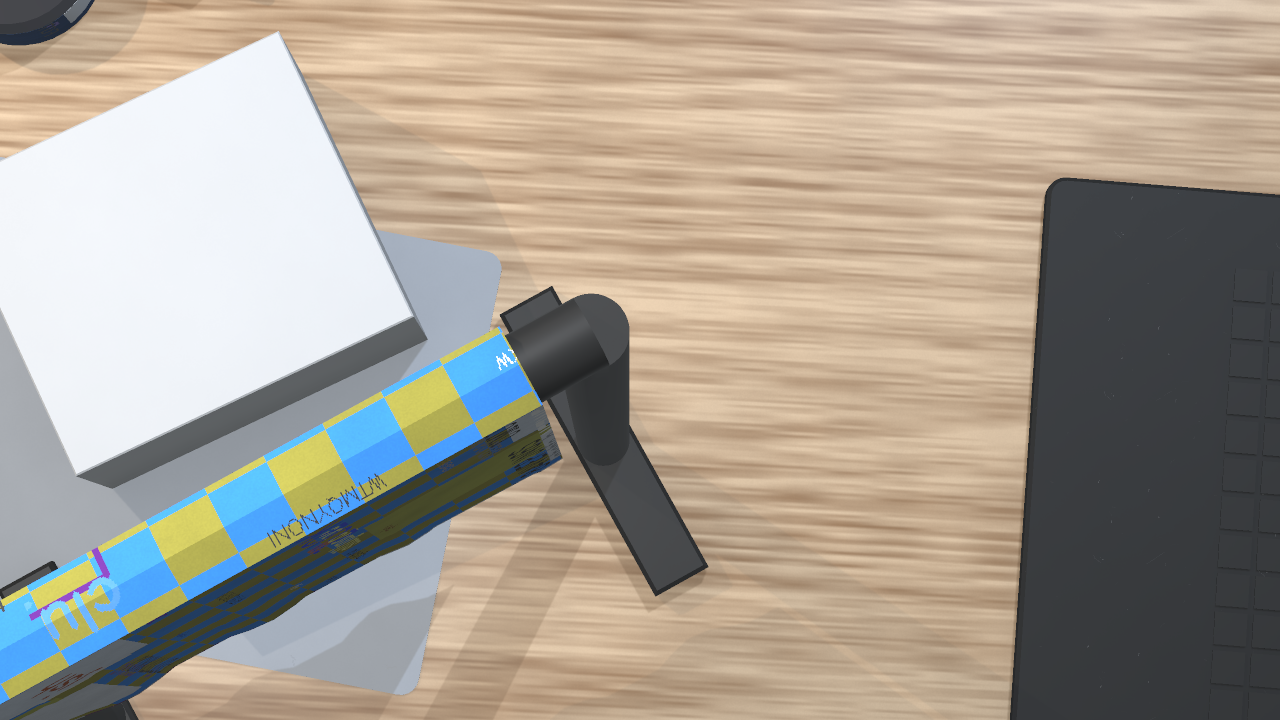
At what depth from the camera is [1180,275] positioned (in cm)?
142.1

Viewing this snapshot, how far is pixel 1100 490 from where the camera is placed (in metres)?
1.409

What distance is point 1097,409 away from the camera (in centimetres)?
141.3

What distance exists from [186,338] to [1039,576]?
431mm

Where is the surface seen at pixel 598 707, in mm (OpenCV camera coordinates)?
(-21, 172, 1409)

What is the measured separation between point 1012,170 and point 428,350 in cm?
30.8

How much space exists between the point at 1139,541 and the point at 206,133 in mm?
496

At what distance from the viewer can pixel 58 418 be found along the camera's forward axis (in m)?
1.326

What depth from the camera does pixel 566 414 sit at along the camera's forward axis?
1.411 meters

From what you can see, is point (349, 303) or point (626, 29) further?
point (626, 29)

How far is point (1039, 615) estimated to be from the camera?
4.601 feet

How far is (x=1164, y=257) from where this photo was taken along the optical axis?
142.2 centimetres

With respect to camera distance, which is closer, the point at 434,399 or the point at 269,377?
the point at 434,399

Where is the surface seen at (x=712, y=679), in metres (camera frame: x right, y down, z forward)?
(0.036, 0.158, 1.410)

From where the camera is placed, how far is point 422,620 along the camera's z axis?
4.633 ft

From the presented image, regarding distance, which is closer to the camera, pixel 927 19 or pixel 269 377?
pixel 269 377

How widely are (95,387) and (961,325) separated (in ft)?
1.406

